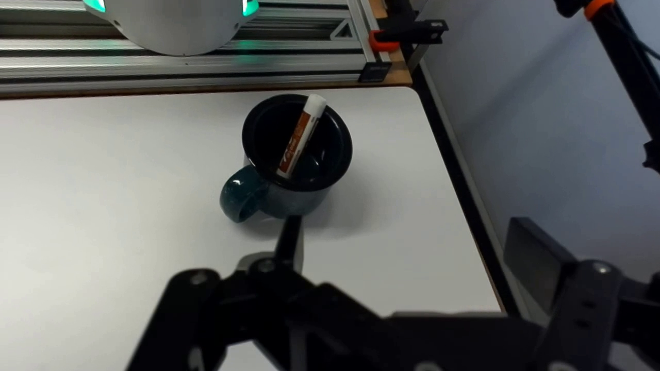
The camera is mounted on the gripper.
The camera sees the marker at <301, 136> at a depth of 0.365 metres.
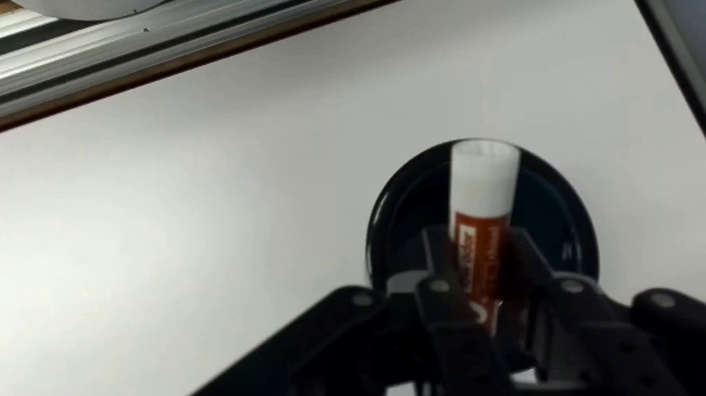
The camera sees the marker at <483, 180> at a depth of 0.143 metres.
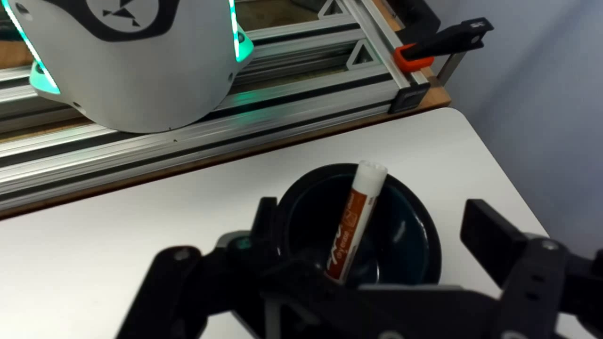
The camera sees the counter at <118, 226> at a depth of 0.285 metres.
